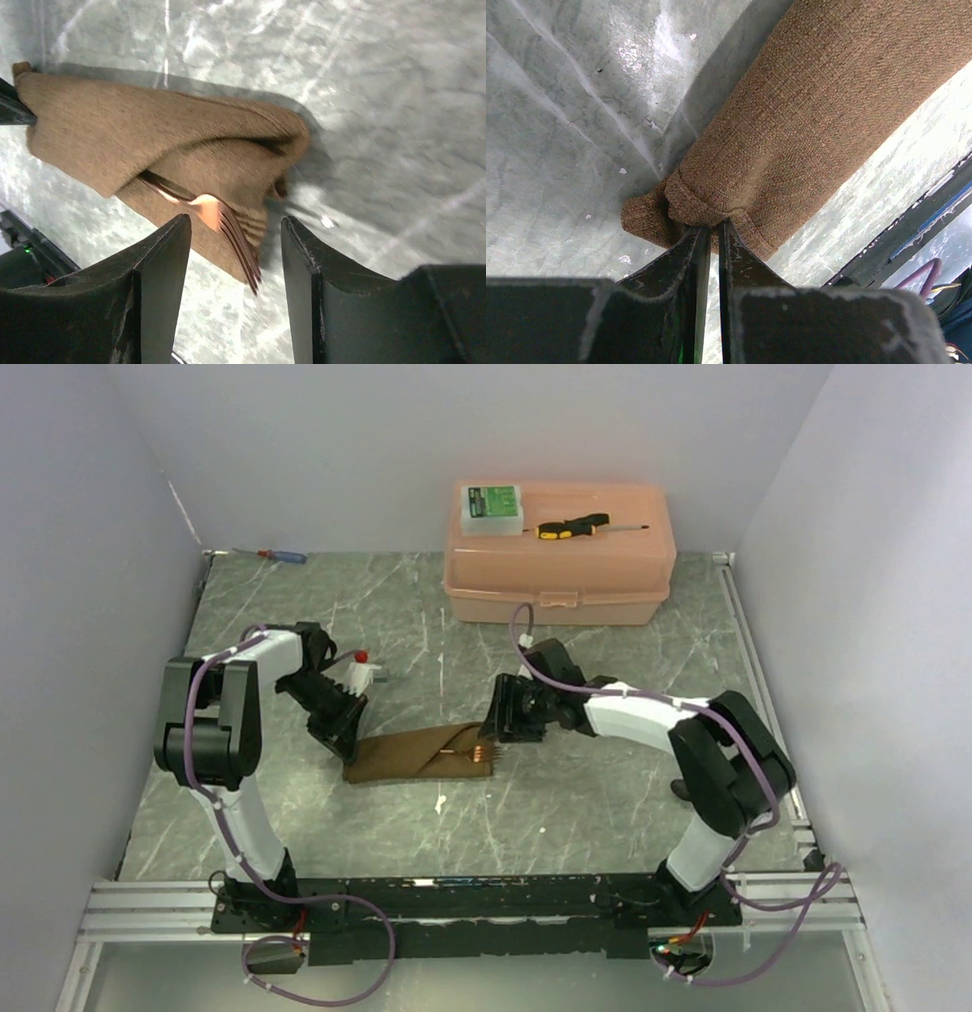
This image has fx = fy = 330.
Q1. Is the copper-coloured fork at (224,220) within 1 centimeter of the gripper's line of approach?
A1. Nope.

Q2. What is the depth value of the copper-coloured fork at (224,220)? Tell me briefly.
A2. The z-distance from the camera to the copper-coloured fork at (224,220) is 17.4 centimeters.

